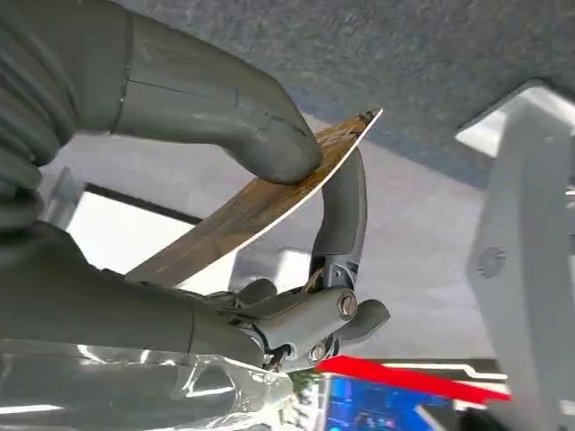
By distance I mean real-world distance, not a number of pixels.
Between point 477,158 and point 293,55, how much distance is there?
2.737ft

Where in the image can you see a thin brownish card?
(241, 213)

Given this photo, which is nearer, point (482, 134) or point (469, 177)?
point (482, 134)

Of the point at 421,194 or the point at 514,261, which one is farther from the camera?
the point at 421,194

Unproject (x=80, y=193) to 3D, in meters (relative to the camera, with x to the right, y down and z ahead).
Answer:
(-1.275, -0.136, 2.455)

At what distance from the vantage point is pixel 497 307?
98.8 centimetres

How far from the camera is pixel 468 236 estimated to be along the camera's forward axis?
2.133m

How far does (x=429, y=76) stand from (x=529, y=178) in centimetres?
42.5

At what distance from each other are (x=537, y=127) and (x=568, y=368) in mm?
691

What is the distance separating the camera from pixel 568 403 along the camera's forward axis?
2.716 ft

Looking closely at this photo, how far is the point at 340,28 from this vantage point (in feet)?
3.584

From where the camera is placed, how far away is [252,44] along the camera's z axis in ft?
3.947

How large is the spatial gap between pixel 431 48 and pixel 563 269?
0.721 meters

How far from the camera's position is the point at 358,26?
1.076 meters

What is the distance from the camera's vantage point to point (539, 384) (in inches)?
32.41

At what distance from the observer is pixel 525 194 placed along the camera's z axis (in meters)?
1.054

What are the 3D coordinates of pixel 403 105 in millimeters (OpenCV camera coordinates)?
(401, -378, 1316)
